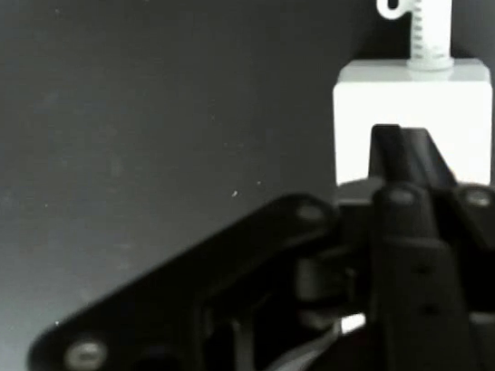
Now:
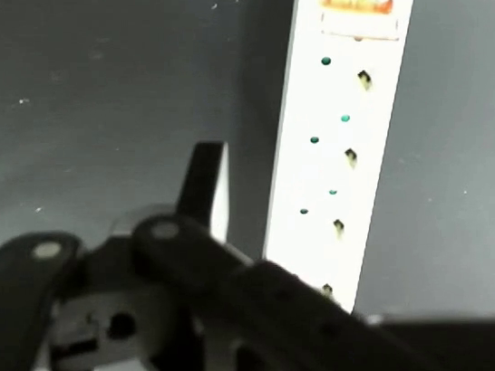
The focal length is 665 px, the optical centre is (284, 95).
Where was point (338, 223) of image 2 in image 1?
out of view
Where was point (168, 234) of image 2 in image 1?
on the gripper
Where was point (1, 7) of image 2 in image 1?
[21, 225]
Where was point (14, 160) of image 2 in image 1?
out of view
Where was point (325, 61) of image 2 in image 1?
hidden
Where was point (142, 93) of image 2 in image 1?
hidden
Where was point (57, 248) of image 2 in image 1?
on the gripper
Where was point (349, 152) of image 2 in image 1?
out of view
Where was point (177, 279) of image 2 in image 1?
on the gripper
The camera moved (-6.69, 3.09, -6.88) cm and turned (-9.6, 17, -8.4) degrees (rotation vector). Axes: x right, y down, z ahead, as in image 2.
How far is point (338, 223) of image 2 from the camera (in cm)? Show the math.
Match in image 1: out of view, so can't triangulate
Depth: about 34.1 cm
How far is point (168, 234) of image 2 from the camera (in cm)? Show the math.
Match in image 1: it moves with the camera, so can't triangulate
Depth: about 11.4 cm
